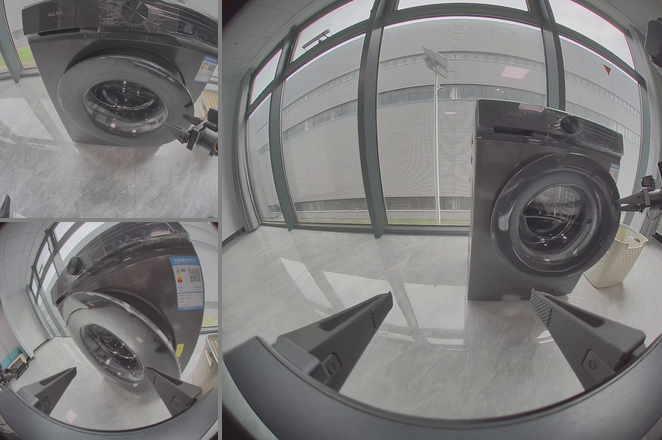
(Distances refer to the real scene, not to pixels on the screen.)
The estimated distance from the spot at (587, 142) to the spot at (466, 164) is 884 mm.
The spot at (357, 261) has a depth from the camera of 1012 mm.
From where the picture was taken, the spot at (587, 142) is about 307 mm away.
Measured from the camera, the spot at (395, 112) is 1015 mm away.
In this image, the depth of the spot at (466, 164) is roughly 1127 mm.
